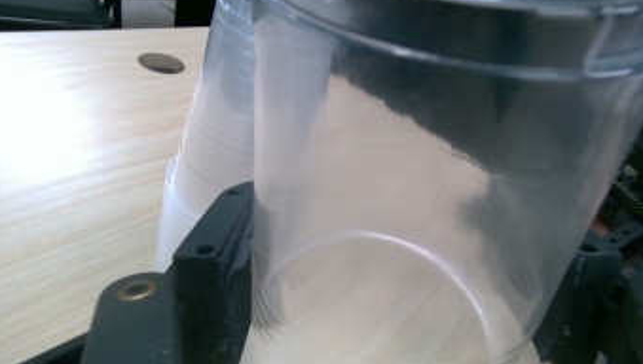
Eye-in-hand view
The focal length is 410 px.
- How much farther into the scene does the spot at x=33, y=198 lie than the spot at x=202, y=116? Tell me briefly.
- By about 10.5 cm.
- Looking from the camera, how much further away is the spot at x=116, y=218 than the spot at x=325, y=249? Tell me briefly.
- Around 22.1 cm, I think.
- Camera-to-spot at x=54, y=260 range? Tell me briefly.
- 25.0 cm or so.
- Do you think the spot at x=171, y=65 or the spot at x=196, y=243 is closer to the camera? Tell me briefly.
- The spot at x=196, y=243 is closer.
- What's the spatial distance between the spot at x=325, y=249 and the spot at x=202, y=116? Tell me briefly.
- Around 12.5 cm, point to point.
